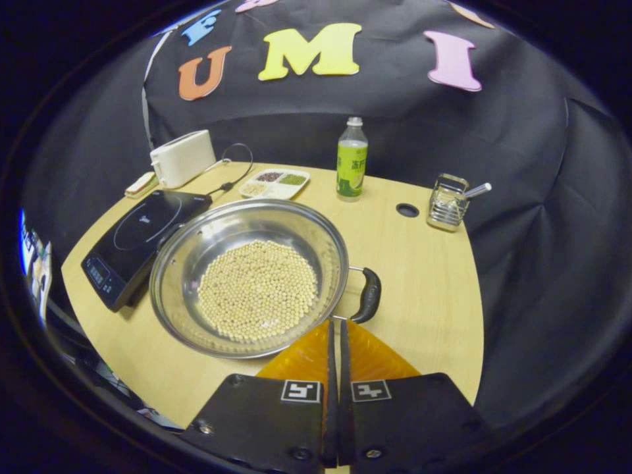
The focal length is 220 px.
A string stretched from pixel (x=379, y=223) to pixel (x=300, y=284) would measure 23.2 centimetres.
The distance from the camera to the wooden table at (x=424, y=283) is 29.6 centimetres.
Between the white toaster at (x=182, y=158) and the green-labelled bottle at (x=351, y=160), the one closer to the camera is the green-labelled bottle.
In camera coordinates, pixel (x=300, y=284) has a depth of 27.7 centimetres.
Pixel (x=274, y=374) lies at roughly 8.0 centimetres from the camera.
